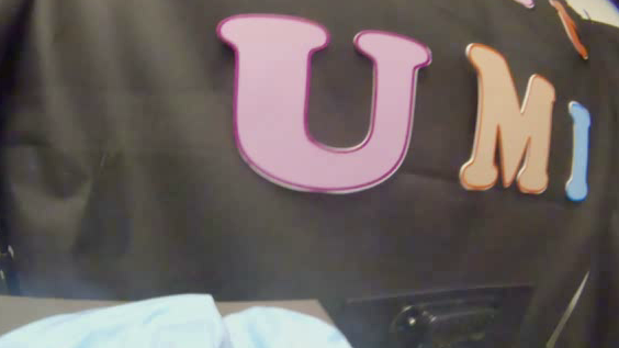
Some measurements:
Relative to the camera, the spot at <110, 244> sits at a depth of 48 cm.
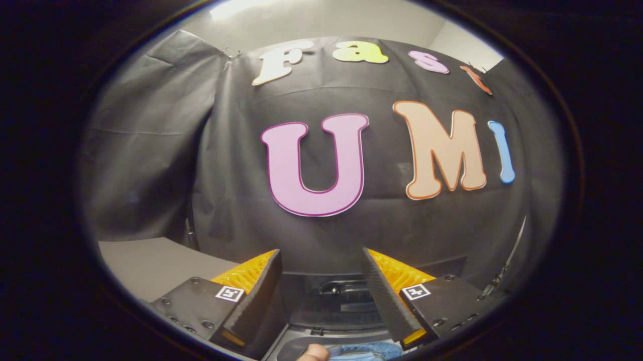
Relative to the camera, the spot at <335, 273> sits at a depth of 43 cm.
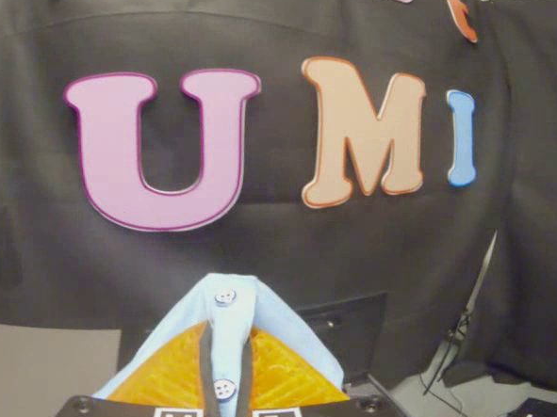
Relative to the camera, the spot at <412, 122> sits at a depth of 70 cm.
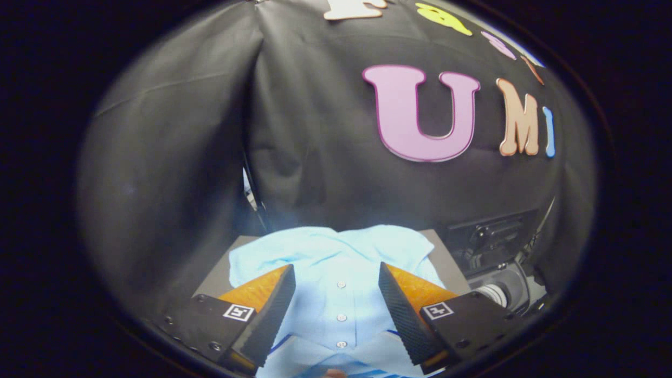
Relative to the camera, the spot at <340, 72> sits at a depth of 42 cm.
